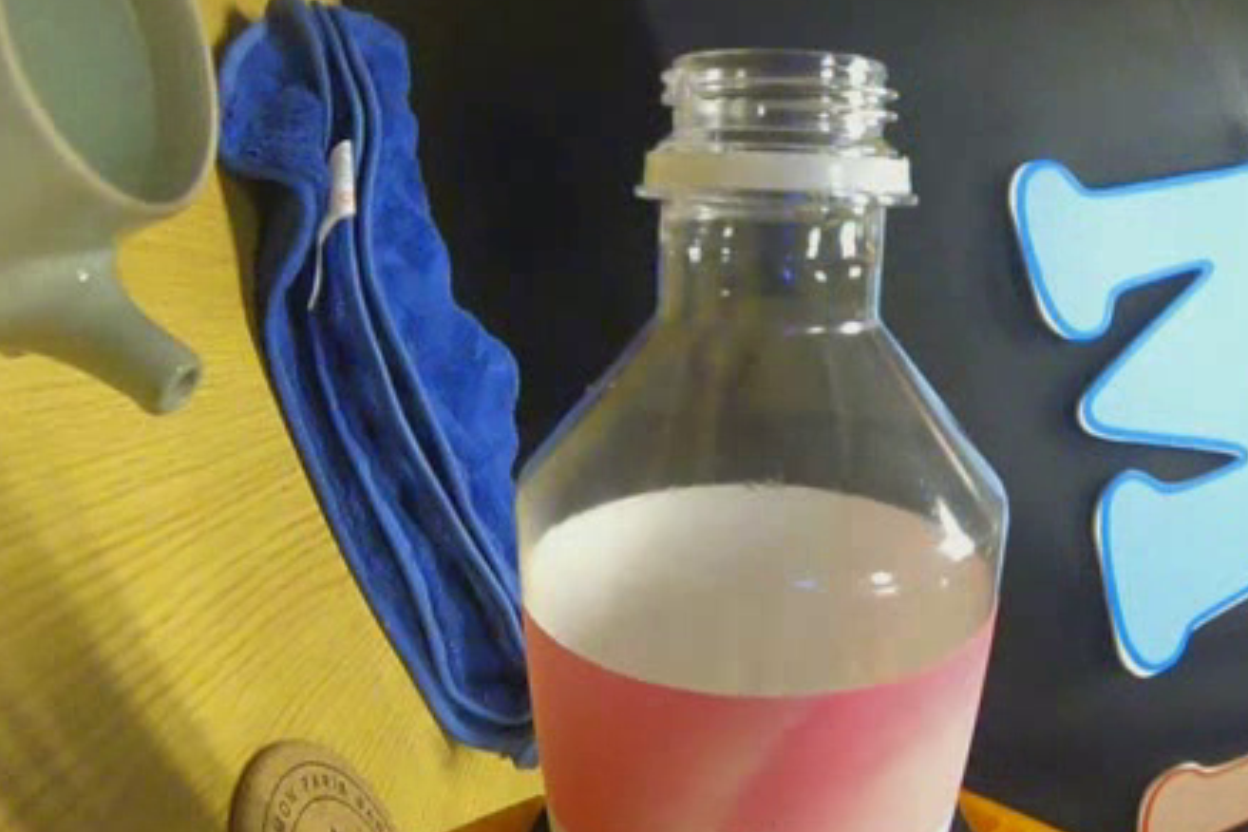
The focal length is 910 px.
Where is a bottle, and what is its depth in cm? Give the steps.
Position in the image: (756, 482)
Edge pixels: (525, 584), (995, 584)
Size in the image = 995 - 525 = 470 px
Physical size ≈ 4.9 cm
Depth = focal length × physical size / size in the image = 910 × 4.9 / 470 = 9.5 cm
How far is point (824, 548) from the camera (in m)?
0.085
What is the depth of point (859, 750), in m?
0.085
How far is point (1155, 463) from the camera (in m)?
0.492
